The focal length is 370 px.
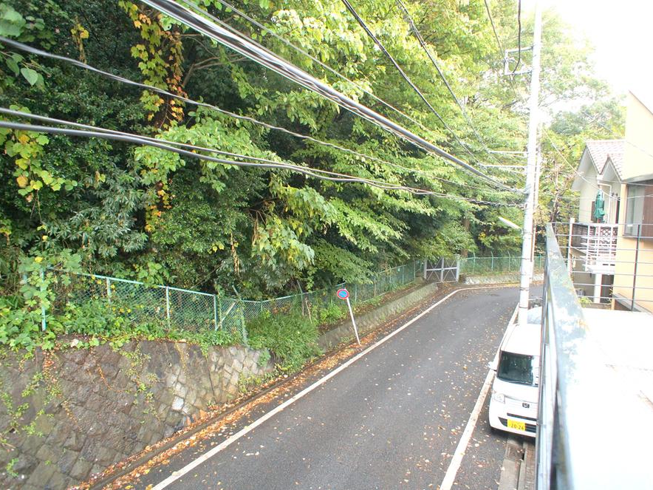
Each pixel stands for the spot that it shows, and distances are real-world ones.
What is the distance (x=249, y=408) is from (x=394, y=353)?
16.7 feet

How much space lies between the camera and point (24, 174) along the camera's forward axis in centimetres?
551

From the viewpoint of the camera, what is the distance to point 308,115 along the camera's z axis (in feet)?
26.5

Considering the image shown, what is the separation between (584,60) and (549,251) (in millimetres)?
31038

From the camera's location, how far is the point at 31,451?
5.15 meters

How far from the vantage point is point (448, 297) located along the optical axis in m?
20.6

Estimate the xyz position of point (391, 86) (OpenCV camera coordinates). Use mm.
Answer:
(1865, -4563, 10679)

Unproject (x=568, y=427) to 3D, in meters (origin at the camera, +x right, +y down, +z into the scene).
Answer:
(0.48, 0.36, 0.72)

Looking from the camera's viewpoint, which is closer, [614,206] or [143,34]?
[143,34]

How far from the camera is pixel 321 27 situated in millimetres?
5687

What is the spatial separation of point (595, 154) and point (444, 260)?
10133 millimetres

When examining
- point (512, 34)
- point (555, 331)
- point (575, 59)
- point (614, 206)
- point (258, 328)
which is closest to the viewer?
point (555, 331)

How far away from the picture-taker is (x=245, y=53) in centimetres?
347

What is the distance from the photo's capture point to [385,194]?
11.1m

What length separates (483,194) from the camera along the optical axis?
1629cm

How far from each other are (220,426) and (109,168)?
5.08 m

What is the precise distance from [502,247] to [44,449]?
2981cm

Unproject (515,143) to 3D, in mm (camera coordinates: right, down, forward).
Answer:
(8166, -4386, 15793)

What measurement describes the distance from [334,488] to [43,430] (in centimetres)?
417

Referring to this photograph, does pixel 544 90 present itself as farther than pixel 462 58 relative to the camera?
Yes

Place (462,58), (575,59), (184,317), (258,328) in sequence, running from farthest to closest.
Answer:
(575,59)
(462,58)
(258,328)
(184,317)

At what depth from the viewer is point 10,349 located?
524cm

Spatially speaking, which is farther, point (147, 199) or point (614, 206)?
point (614, 206)
